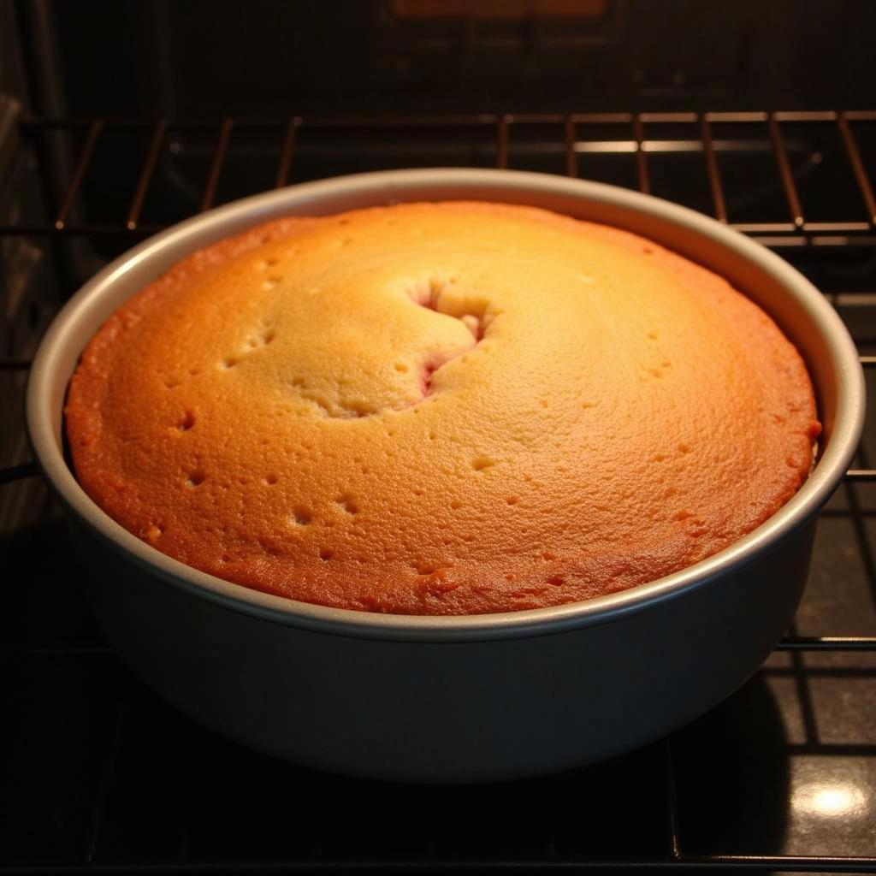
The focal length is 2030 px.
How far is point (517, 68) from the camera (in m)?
0.811
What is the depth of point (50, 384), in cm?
63.3
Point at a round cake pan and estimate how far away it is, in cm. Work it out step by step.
Position in the image: (457, 659)
Opposite edges: (88, 586), (812, 518)
Apparent span = √((812 − 88)² + (586 − 518)²) = 727 px
True span ≈ 20.3 cm
Depth = focal length × true span ÷ apparent span = 2030 × 20.3 ÷ 727 = 56.7 cm
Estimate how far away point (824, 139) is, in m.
0.818
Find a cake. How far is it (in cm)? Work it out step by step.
Position in the image: (439, 411)
Opposite edges: (66, 411), (812, 411)
Apparent span = 812 − 66 = 746 px
True span ≈ 22.8 cm
Depth = focal length × true span ÷ apparent span = 2030 × 22.8 ÷ 746 = 62.0 cm
